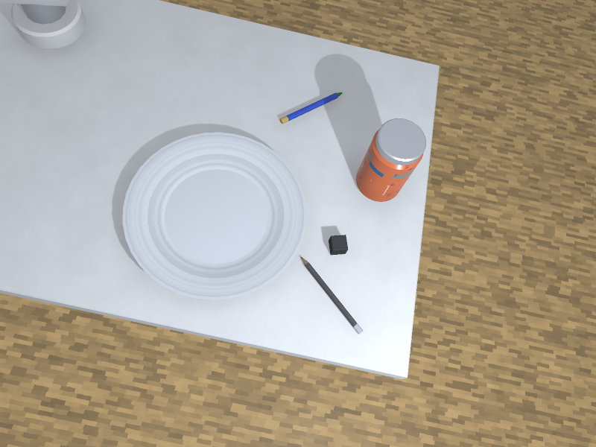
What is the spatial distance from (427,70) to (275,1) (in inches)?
45.98

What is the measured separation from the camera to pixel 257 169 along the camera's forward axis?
2.522 feet

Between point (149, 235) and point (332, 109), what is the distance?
361mm

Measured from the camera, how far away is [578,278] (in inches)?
62.24

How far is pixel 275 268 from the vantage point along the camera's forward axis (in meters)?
0.704

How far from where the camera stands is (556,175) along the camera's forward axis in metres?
1.717

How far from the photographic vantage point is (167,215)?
2.398 feet

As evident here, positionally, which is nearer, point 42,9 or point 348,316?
point 348,316

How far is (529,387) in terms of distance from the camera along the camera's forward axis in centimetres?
143.5

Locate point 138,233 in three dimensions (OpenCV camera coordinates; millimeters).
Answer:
(-223, 14, 704)

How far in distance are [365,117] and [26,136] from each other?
53.0cm

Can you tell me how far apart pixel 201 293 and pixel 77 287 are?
0.169 metres

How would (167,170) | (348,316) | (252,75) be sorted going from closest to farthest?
(348,316), (167,170), (252,75)

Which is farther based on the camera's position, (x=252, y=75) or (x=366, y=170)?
(x=252, y=75)

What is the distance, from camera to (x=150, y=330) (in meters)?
1.378

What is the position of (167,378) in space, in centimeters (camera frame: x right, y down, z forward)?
(-34.8, 41.1, 133.7)

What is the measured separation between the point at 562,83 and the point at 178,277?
69.10 inches

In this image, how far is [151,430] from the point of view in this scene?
128.6 cm

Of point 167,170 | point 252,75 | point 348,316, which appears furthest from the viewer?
point 252,75

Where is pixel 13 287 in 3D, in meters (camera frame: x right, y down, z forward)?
(-0.381, 0.085, 0.673)

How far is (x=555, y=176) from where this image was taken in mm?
1715

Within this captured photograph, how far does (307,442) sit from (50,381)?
686 mm

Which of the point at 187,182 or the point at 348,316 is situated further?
the point at 187,182
